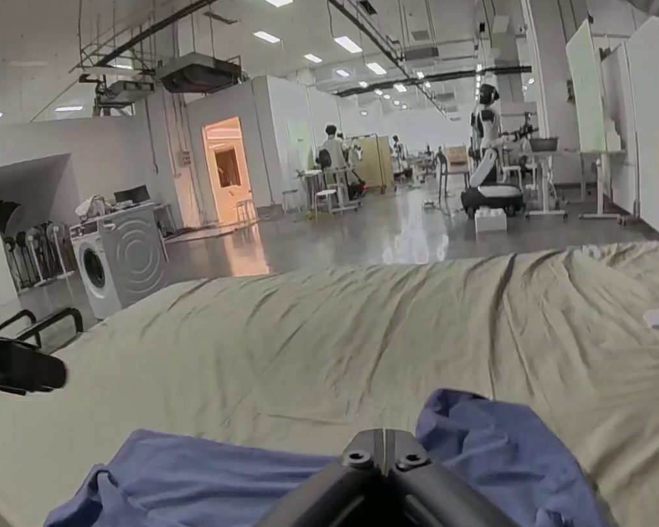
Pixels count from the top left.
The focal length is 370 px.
| the surface at (650,132)-to-surface at (92,70) depth gap | 337cm |
| the surface at (345,24) vs the surface at (462,247) depth delta | 358cm |
| the surface at (182,160) z-depth | 762cm |
| 3D distance between the surface at (462,247) and the surface at (345,24) | 610cm |
| the surface at (108,75)/the surface at (251,355) farther from lens | The surface at (108,75) |
| the surface at (182,160) to the surface at (251,355) dist | 793cm |
| 3D distance between the surface at (108,75) and the surface at (92,70) | 77cm |
